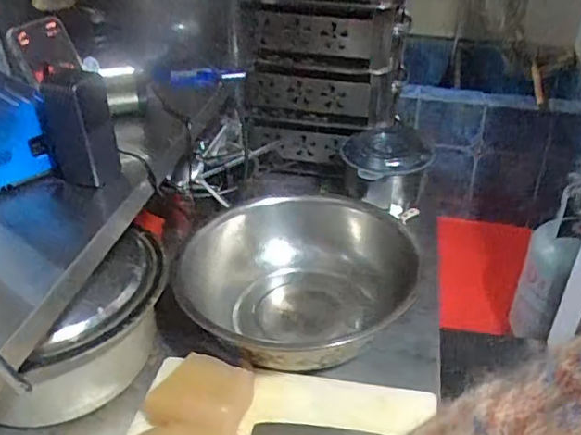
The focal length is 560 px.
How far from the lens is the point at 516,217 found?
2674 mm

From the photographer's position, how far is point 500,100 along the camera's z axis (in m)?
2.374

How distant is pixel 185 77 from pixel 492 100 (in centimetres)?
179.6

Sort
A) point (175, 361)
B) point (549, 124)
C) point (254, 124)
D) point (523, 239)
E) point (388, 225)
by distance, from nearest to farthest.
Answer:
point (175, 361), point (388, 225), point (254, 124), point (549, 124), point (523, 239)

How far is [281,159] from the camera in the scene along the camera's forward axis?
121.8 centimetres

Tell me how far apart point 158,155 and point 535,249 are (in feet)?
4.383

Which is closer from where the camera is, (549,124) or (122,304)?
(122,304)

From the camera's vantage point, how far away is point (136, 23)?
1.090 metres

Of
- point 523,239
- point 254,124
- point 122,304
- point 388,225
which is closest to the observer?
point 122,304

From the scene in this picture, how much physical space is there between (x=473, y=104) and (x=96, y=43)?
1.787 meters

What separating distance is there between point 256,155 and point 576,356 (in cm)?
90.8

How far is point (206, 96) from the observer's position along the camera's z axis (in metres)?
1.037

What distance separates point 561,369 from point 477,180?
2.362 meters

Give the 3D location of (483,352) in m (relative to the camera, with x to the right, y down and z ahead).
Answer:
(0.623, 0.436, 1.780)

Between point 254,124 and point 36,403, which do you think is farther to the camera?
point 254,124

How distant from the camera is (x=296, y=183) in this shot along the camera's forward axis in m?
1.291

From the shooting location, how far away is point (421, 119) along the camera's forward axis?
2318 millimetres

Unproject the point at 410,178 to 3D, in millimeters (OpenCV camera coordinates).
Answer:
(226, -74, 1039)

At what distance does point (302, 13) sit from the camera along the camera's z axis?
108.4 centimetres

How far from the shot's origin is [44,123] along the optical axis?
2.188 feet

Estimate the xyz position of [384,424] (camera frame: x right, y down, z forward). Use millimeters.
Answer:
(121, 268, 721)

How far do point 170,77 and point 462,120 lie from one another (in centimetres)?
168.1
